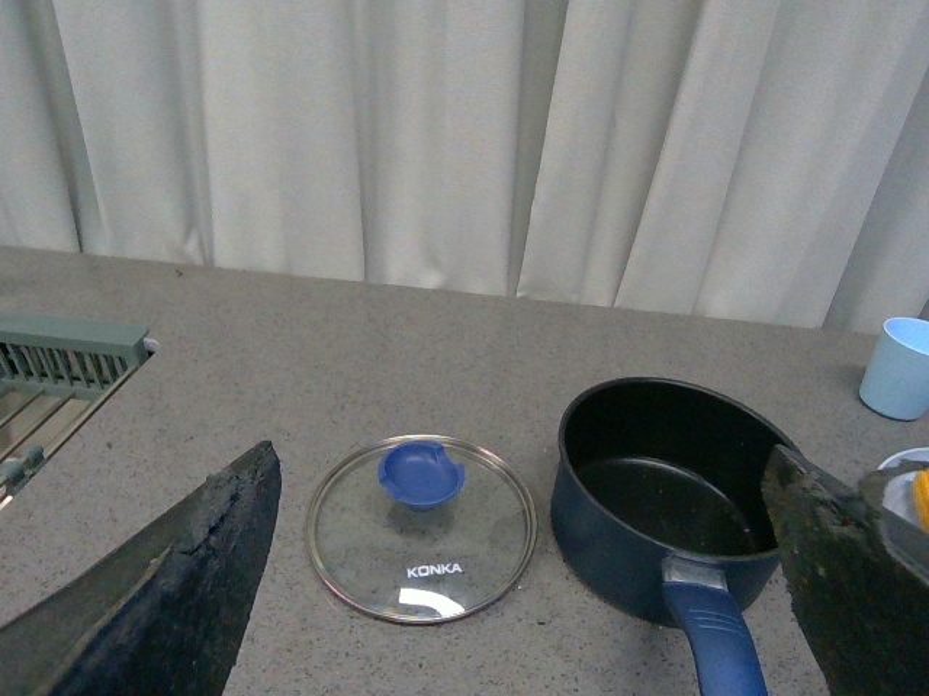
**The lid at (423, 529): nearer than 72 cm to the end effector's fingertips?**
Yes.

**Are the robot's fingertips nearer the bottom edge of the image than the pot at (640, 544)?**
No.

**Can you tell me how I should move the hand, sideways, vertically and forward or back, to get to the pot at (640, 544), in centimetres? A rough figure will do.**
Go 9 cm right, 19 cm down and 15 cm forward.

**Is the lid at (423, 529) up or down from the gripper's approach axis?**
For pointing at the lid at (423, 529), the required vertical shift in gripper coordinates is down.

